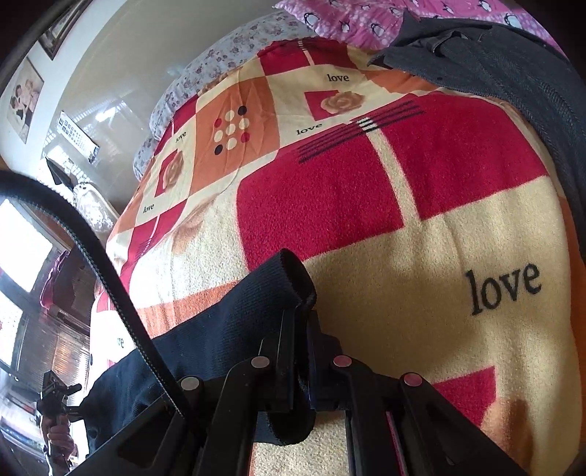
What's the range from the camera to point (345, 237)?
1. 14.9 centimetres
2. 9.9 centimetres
1
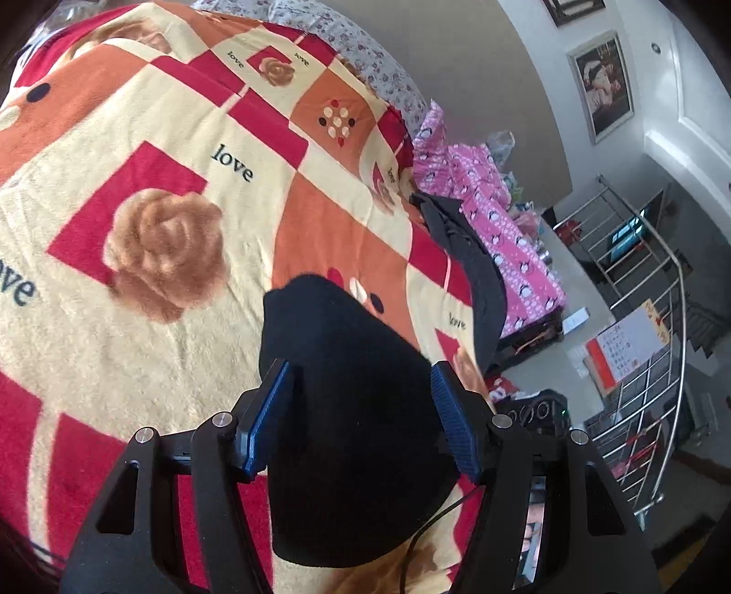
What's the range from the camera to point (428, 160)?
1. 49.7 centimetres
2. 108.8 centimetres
2
